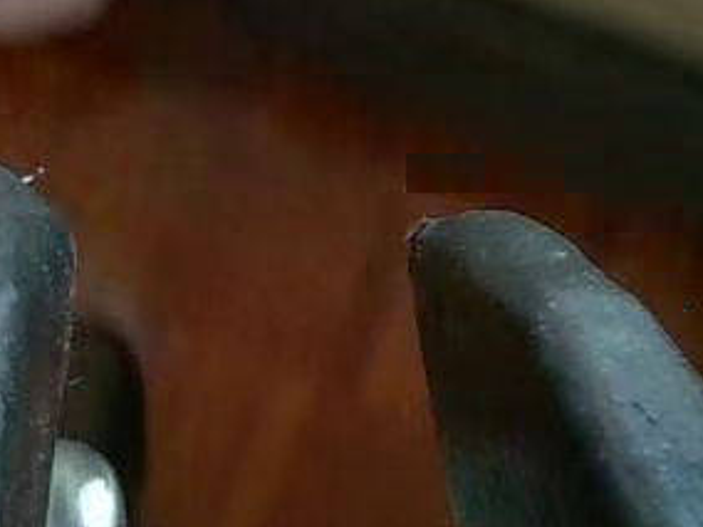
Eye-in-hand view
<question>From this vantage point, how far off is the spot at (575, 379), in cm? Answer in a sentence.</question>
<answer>From where the picture was taken, the spot at (575, 379) is about 7 centimeters away.</answer>
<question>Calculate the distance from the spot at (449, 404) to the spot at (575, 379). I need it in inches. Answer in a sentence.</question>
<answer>The segment joining the spot at (449, 404) and the spot at (575, 379) has a length of 1 inch.</answer>
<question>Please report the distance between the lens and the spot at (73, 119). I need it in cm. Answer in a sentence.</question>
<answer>The z-distance from the camera to the spot at (73, 119) is 62 centimeters.</answer>
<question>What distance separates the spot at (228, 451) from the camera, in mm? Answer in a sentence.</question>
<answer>The spot at (228, 451) lies at roughly 643 millimeters from the camera.</answer>
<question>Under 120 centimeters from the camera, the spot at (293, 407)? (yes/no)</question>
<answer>yes</answer>
